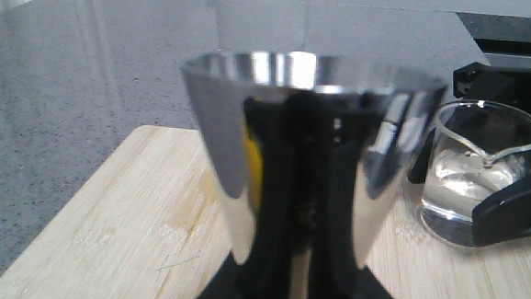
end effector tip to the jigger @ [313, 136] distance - 7 cm.
